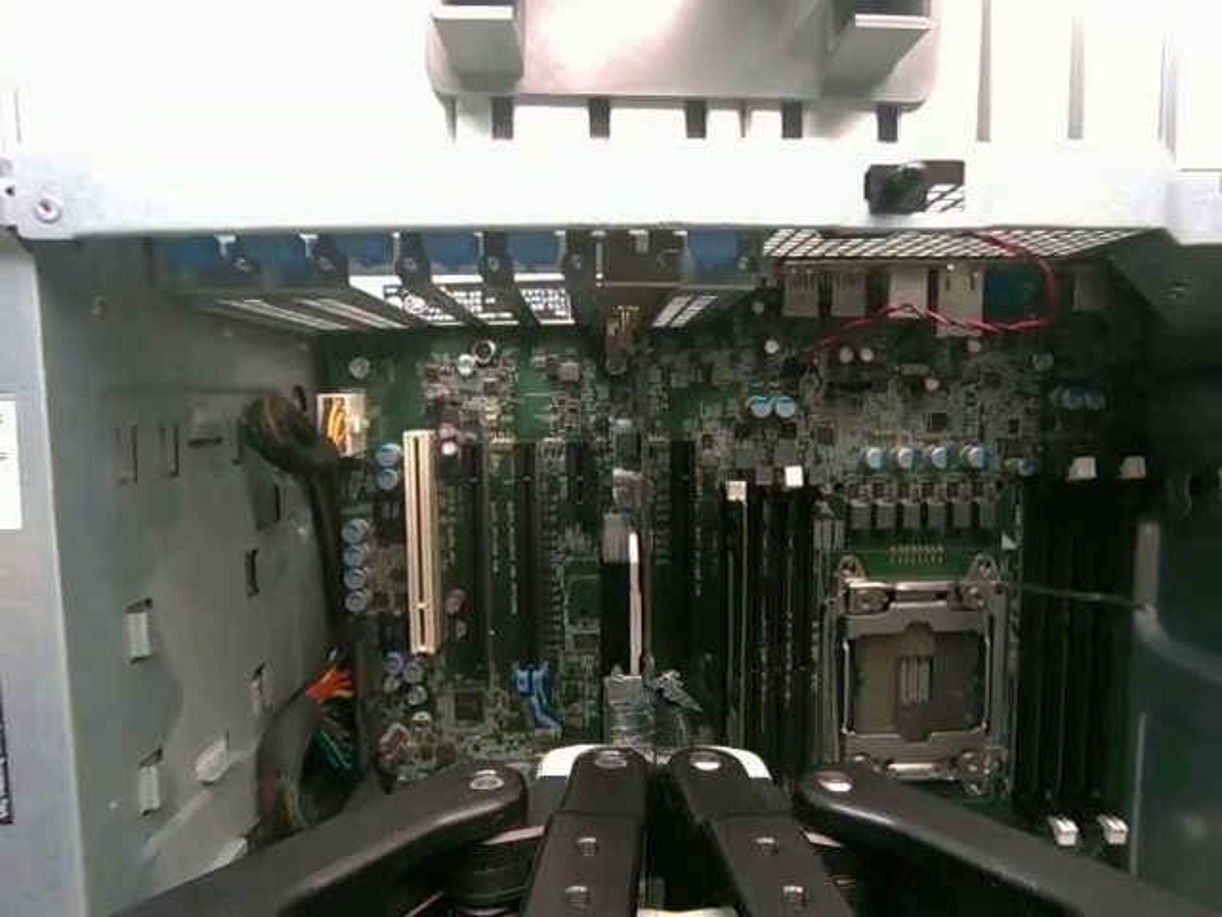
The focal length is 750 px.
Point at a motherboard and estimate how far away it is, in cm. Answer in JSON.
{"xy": [760, 501], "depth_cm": 29.4}
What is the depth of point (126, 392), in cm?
17.6
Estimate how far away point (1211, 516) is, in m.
0.271
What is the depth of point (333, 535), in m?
0.293
